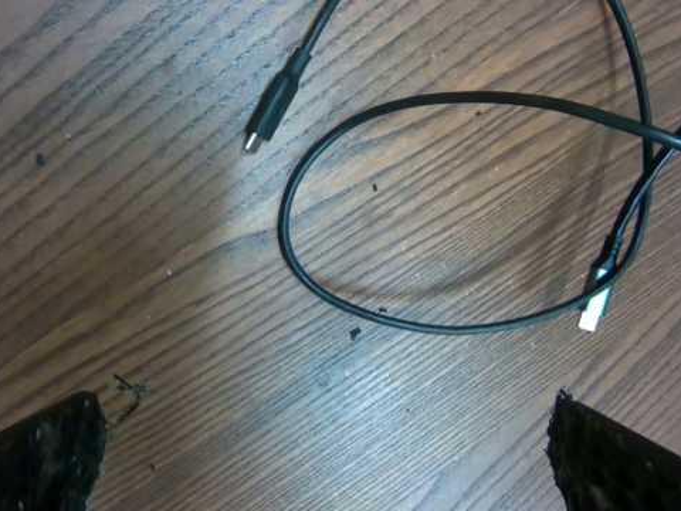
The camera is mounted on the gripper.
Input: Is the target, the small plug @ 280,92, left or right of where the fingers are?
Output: left
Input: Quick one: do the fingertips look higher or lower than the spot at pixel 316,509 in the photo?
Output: higher
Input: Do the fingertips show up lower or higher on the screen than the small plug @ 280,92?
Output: lower
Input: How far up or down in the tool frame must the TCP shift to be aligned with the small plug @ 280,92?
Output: 5.1 cm up
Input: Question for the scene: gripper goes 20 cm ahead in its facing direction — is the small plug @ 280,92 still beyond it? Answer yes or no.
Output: no
